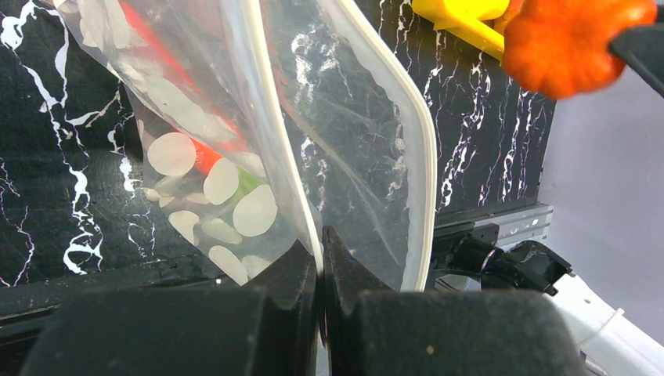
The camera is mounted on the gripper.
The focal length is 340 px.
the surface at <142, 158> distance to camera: 28 centimeters
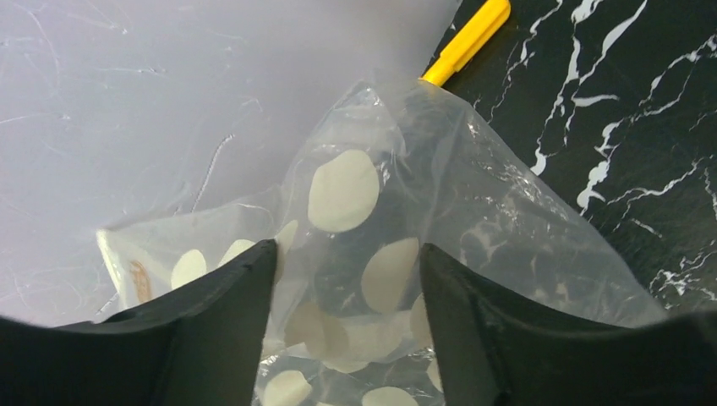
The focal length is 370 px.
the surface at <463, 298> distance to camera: 9 centimeters
